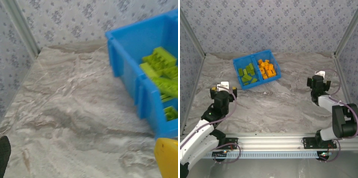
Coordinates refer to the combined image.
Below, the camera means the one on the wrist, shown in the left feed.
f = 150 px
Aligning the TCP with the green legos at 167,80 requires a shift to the right.
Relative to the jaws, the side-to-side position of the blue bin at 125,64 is 8.5 centimeters right.
